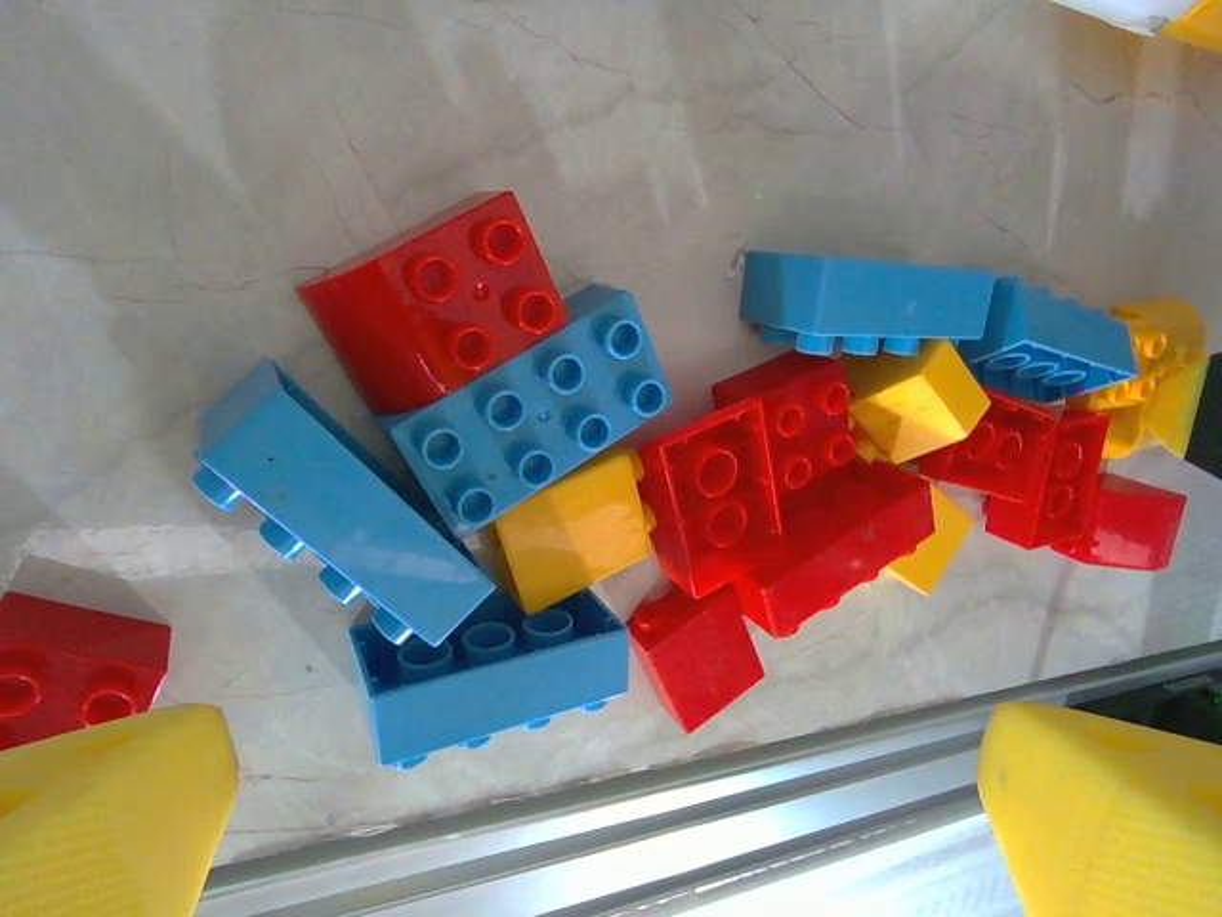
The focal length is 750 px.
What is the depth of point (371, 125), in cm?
15.6
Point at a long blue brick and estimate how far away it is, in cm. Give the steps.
Pixel: (548, 409)
Edge pixels: (420, 484), (646, 334)
Apparent span = sqrt((646 - 420)^2 + (484 - 334)^2) = 271 px
Physical span ≈ 6.1 cm
Depth = focal length * physical span / apparent span = 750 * 6.1 / 271 = 16.9 cm
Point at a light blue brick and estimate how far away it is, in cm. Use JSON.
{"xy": [1051, 348], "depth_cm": 22.2}
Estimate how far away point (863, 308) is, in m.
0.190
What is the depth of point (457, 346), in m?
0.158
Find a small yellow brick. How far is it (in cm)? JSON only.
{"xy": [923, 402], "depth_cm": 21.4}
